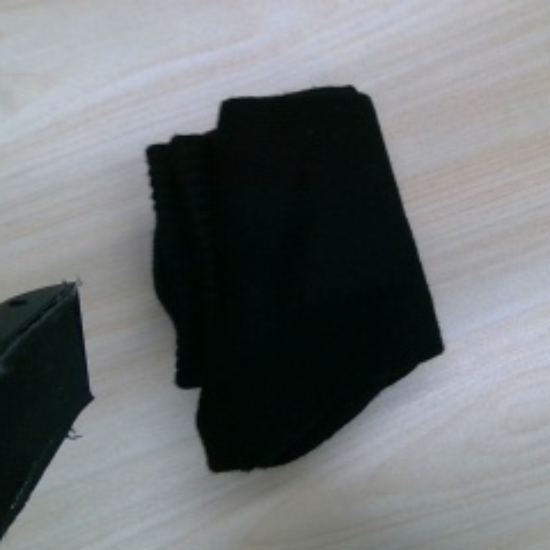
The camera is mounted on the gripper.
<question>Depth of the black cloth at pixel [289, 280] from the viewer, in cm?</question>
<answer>14.5 cm</answer>
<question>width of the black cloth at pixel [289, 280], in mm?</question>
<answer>78 mm</answer>
